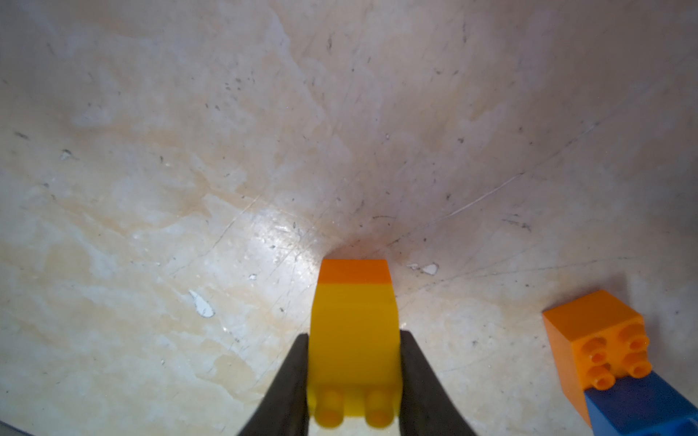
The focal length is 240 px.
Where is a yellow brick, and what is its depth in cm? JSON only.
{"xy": [355, 324], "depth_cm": 8.6}
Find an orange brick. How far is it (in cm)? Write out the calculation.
Position in the image: (355, 270)
Edge pixels: (320, 271), (389, 272)
Span in pixels = √((389 − 320)² + (272 − 271)²) = 69 px
Real span ≈ 3.0 cm
Depth = focal length × real span ÷ span in pixels = 240 × 3.0 ÷ 69 = 10.4 cm
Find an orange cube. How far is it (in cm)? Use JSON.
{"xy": [597, 336], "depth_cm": 11.0}
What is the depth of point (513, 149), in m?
0.102
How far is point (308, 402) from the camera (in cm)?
7.7
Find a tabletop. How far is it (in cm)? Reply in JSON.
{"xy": [188, 150], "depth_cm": 10.2}
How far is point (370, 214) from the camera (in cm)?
11.1
